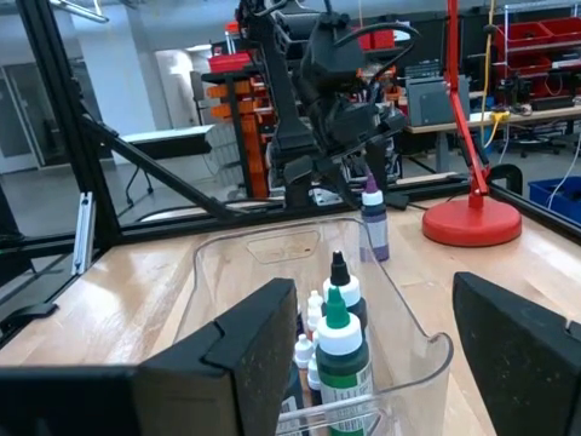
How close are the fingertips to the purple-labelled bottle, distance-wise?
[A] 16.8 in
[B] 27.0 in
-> [A]
